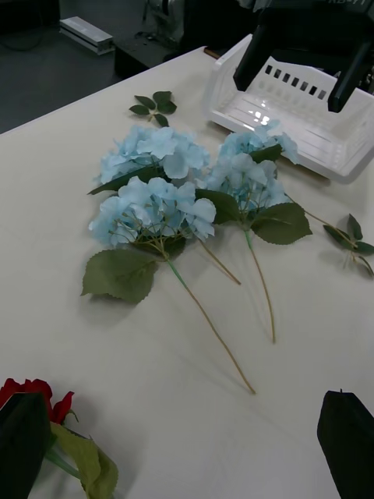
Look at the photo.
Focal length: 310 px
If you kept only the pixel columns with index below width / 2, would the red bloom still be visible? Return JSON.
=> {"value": "yes"}
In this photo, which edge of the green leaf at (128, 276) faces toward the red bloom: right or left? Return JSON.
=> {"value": "left"}
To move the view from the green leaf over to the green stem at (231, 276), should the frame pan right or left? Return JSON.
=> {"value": "right"}
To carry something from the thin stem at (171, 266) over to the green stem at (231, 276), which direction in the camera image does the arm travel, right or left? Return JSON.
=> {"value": "right"}
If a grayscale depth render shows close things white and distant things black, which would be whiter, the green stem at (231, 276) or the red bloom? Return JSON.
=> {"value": "the red bloom"}
